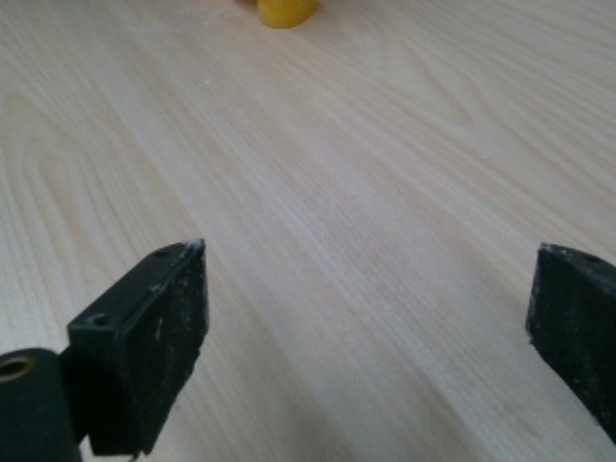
Query: Is it more than 50 centimetres from the camera to the spot at pixel column 526, row 85?
A) No
B) Yes
Result: A
Query: farther from camera: the spot at pixel column 318, row 355 or the spot at pixel column 151, row 405?
A) the spot at pixel column 318, row 355
B) the spot at pixel column 151, row 405
Result: A
Query: Depth estimate for the spot at pixel column 399, row 389, please.
A) 3.1 centimetres
B) 25.9 centimetres
C) 6.2 centimetres
D) 12.7 centimetres
Result: D
Query: Say which is more distant from the camera: the spot at pixel column 70, row 108 or the spot at pixel column 455, row 210.
A) the spot at pixel column 70, row 108
B) the spot at pixel column 455, row 210
Result: A
